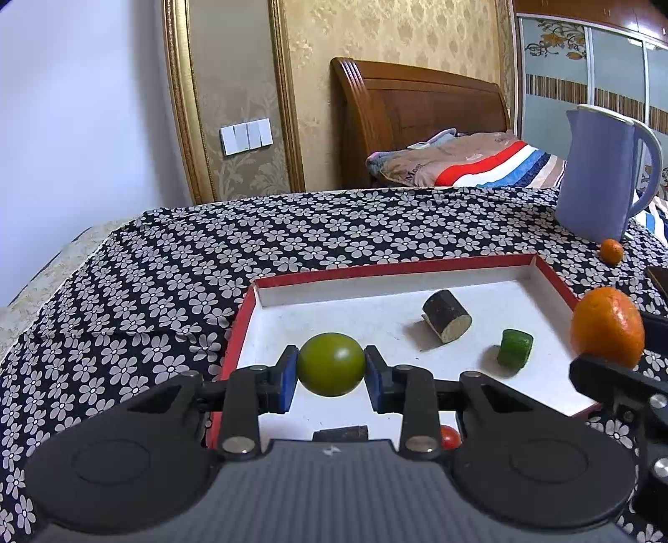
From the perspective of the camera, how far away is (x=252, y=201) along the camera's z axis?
613 mm

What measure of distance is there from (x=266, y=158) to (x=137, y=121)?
45.3cm

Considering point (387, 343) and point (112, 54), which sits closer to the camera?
point (387, 343)

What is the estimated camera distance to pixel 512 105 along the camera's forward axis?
227.5 cm

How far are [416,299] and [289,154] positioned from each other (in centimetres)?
88.3

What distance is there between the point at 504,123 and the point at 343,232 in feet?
7.875

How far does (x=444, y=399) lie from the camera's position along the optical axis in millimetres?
92

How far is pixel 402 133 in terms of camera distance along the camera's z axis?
49.32 inches

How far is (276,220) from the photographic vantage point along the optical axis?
0.509m

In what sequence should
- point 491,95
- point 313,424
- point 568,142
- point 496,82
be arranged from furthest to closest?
point 568,142 → point 496,82 → point 491,95 → point 313,424

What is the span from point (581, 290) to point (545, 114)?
341.4 centimetres

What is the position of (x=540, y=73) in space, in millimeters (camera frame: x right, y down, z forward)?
(2265, -2208, 2235)

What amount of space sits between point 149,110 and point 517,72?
3162 millimetres

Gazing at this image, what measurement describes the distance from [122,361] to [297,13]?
1204 millimetres

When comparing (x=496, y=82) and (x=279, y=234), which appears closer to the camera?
(x=279, y=234)

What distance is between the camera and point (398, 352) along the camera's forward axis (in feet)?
0.848

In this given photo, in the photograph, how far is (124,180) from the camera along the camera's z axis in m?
0.757

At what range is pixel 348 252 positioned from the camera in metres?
0.410

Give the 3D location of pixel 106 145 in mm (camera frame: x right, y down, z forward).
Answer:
(-652, -385, 675)

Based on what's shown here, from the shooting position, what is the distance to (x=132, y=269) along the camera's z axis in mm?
427

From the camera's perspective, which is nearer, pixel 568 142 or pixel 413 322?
pixel 413 322

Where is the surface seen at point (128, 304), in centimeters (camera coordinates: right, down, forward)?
(-26.5, 3.4, 34.8)

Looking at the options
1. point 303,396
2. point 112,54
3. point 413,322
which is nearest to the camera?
point 303,396
